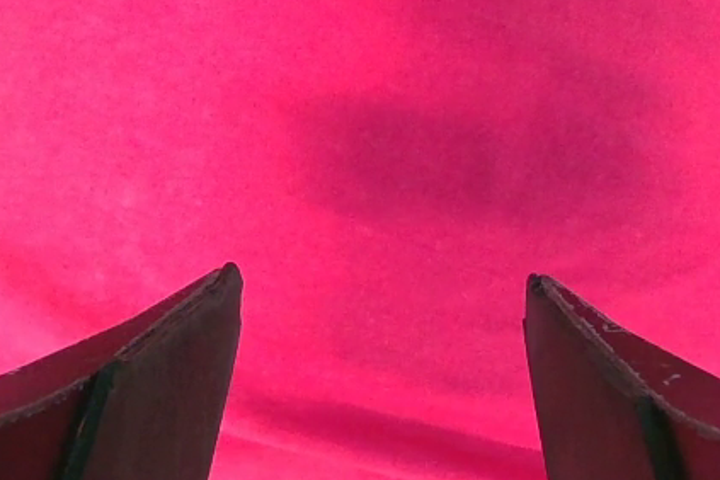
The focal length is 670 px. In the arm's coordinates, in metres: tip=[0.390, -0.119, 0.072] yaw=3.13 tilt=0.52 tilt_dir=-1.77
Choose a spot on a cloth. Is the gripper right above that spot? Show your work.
Cloth: at (400, 57)
Spot straight below the gripper: (368, 196)
Offset right in the image ≈ 0.010 m
Offset up in the image ≈ 0.042 m
Image right, in the arm's axes = (cos(yaw), sin(yaw)) = (cos(3.13), sin(3.13)) = (-1.000, 0.012)
Image up, in the arm's axes = (-sin(yaw), cos(yaw)) = (-0.012, -1.000)
Move = offset right · image right + offset up · image up = 0.010 · (-1.000, 0.012) + 0.042 · (-0.012, -1.000) = (-0.011, -0.042) m
New position = tip + move = (0.390, -0.119) + (-0.011, -0.042) = (0.379, -0.161) m
Distance to move = √((-0.011)² + (-0.042)²) = 0.043 m
Lined up (within 0.02 m)? 0.043 ≥ 0.02, so no
